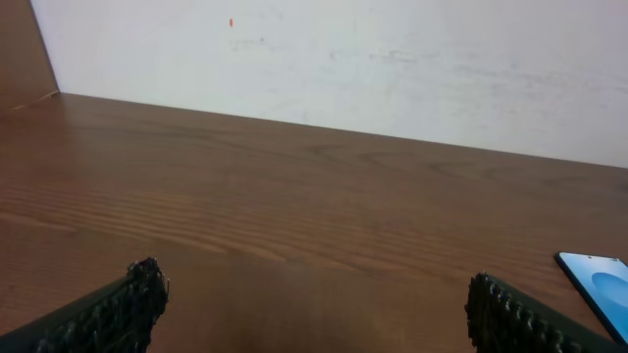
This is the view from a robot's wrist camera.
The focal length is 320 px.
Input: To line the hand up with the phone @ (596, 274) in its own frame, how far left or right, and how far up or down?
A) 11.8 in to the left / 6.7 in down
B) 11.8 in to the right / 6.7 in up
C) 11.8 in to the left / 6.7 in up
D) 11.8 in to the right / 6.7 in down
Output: D)
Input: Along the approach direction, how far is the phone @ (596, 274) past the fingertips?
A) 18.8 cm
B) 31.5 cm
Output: A)
